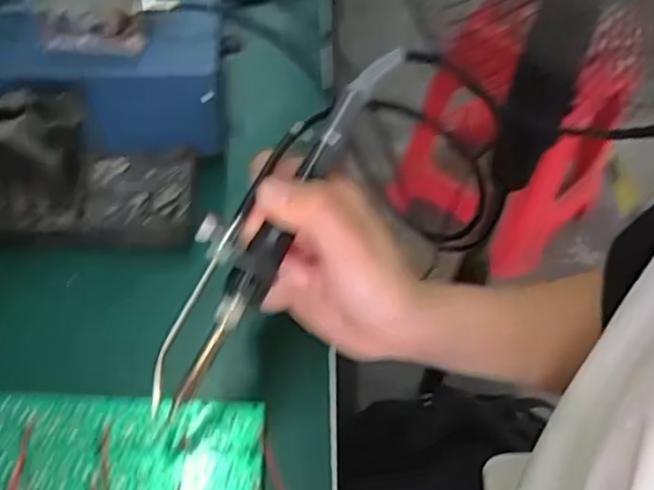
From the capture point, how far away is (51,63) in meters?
0.355

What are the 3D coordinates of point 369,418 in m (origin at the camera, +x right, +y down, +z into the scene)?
(0.041, 0.175, 0.595)

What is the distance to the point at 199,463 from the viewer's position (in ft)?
0.835

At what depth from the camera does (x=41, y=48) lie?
0.362m

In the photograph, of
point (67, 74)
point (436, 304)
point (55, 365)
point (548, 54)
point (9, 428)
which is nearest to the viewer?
point (9, 428)

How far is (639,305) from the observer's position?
30.8 centimetres

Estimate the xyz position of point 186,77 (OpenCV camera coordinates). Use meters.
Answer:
(-0.086, -0.099, 0.365)

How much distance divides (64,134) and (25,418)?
155mm

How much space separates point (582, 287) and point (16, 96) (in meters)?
0.346

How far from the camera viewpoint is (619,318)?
32.0 centimetres

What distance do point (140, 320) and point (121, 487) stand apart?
0.563ft

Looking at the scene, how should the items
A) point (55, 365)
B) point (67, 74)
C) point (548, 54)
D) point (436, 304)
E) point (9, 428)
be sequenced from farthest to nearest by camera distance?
point (548, 54)
point (55, 365)
point (67, 74)
point (436, 304)
point (9, 428)

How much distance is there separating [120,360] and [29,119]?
0.589 feet

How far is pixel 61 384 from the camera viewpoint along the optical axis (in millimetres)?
409

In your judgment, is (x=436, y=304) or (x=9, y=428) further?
(x=436, y=304)

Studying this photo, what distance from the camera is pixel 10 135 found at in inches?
12.24

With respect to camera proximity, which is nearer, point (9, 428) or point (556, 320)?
point (9, 428)

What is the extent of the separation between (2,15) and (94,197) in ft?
0.400

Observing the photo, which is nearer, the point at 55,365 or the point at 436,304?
the point at 436,304

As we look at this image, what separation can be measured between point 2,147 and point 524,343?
11.94 inches

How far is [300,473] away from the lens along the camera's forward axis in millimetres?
318

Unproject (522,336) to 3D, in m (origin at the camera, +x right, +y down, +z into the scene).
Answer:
(0.107, 0.053, 0.347)

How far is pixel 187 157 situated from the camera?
40.3cm
